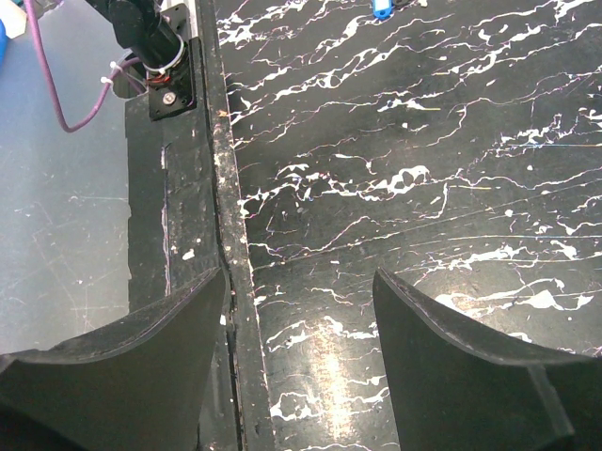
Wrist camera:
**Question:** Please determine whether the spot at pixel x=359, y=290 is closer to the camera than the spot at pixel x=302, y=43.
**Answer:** Yes

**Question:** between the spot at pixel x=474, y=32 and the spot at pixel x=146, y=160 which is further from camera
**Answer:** The spot at pixel x=146, y=160

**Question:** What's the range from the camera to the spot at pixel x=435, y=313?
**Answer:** Around 3.8 inches

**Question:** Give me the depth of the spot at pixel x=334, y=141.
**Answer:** Around 16.1 inches

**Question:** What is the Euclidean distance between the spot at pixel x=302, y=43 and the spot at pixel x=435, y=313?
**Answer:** Around 17.9 inches

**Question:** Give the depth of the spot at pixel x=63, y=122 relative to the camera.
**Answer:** Around 21.3 inches

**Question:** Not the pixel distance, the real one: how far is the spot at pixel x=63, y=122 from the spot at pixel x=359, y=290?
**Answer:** Around 19.6 inches

